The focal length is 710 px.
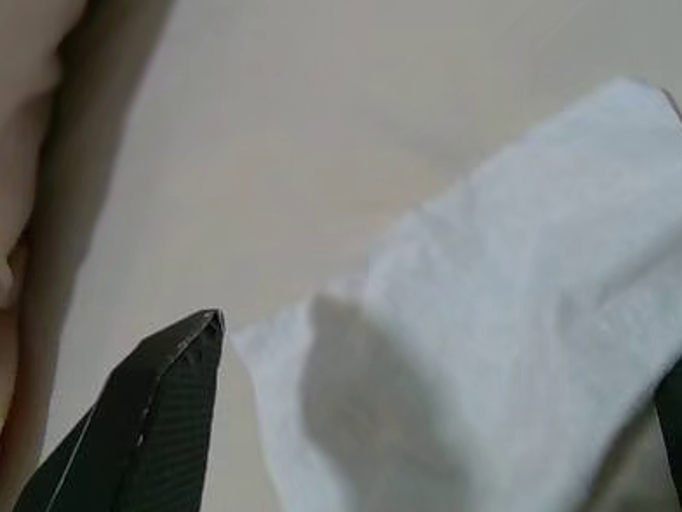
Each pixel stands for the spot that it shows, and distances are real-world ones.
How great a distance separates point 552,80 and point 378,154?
0.045 m

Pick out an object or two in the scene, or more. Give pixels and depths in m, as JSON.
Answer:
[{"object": "white tissue", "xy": [491, 390], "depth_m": 0.110}]

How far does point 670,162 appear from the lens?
0.326 feet

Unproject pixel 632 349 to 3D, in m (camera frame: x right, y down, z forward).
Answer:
(0.040, 0.013, 0.095)

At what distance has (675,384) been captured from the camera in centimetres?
9.3

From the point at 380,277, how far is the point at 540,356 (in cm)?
3.7

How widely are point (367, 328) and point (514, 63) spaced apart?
0.059 metres

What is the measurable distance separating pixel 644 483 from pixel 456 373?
0.106 ft

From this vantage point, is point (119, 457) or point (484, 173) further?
point (484, 173)

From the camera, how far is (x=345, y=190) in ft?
0.541

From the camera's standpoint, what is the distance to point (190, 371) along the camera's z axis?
9.7cm

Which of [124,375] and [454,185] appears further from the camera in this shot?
[454,185]

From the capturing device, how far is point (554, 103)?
0.416 ft

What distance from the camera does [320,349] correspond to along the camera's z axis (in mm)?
135

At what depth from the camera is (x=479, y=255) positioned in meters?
0.118

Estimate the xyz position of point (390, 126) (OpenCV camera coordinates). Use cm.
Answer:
(1.1, -2.9, 15.9)

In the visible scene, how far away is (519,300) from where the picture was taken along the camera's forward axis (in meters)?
0.110

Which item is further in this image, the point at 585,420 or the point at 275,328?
the point at 275,328
